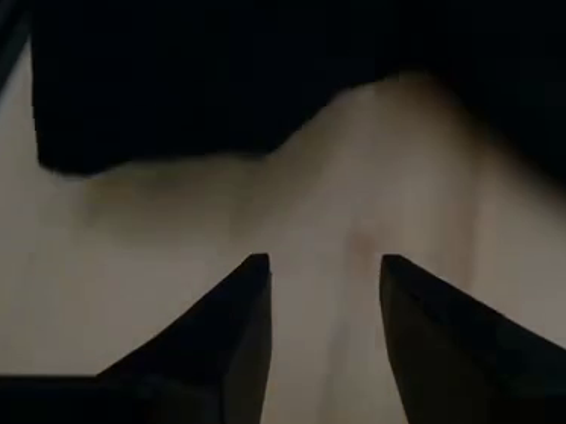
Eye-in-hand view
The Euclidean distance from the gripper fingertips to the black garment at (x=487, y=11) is 140 mm.
